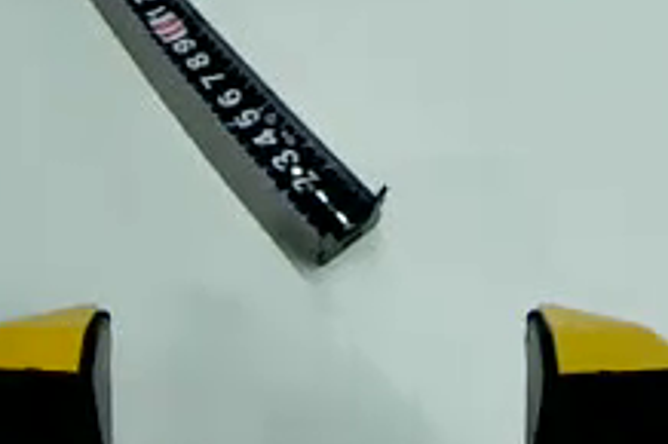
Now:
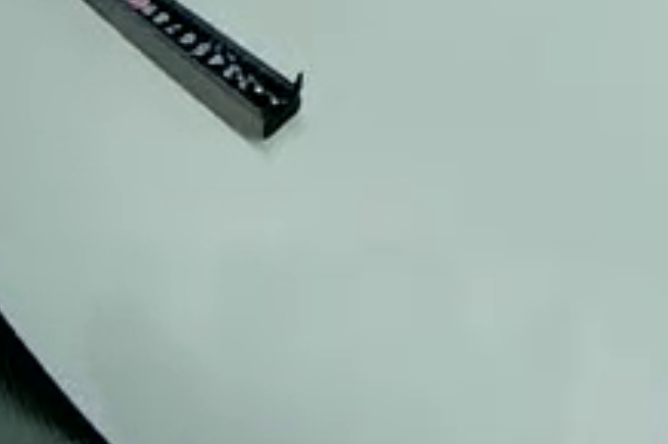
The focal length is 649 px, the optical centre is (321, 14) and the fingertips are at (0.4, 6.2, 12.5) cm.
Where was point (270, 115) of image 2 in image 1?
[330, 236]
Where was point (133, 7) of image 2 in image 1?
[160, 39]
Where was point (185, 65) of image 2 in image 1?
[219, 138]
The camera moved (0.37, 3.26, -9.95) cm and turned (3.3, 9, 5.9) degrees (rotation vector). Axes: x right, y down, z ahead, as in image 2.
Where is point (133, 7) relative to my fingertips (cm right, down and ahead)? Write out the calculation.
Same point in image 1: (160, 39)
Lens distortion: small
With the camera's turn undone = (160, 39) rotated by (-3.3, -9, -5.9) degrees = (51, 102)
Disparity in y = 102 - 7 = 95 px
Pixels from centre = 102 - 14 = 88 px
Depth = (focal length * move down - pixels from centre * move ahead) / disparity = (649 * 3.26 - 88 * (-9.95)) / 95 = (2115.74 - (-875.6)) / 95 = 2991.34 / 95 = 31.5 cm
Right of the camera: about -9.4 cm
Down from the camera: about -0.3 cm
From the fingertips = (right, down, depth) - fingertips = (-9.4, -0.3, 31.5) - (0.4, 6.2, 12.5) = (-9.8, -6.5, 19.0) cm
Between the fingers? no
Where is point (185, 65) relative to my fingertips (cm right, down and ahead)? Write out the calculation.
Same point in image 1: (219, 138)
Lens distortion: small
With the camera's turn undone = (219, 138) rotated by (-3.3, -9, -5.9) degrees = (125, 198)
Disparity in y = 198 - 65 = 133 px
Pixels from centre = 198 - 14 = 184 px
Depth = (focal length * move down - pixels from centre * move ahead) / disparity = (649 * 3.26 - 184 * (-9.95)) / 133 = (2115.74 - (-1830.8)) / 133 = 3946.54 / 133 = 29.7 cm
Right of the camera = (x - centre x) * depth / focal length = (185 - 321) * 29.7 / 649 = -6.2 cm
Down from the camera = (y - centre y) * depth / focal length = (65 - 14) * 29.7 / 649 = 2.3 cm
From the fingertips = (right, down, depth) - fingertips = (-6.2, 2.3, 29.7) - (0.4, 6.2, 12.5) = (-6.6, -3.9, 17.2) cm
Between the fingers? no
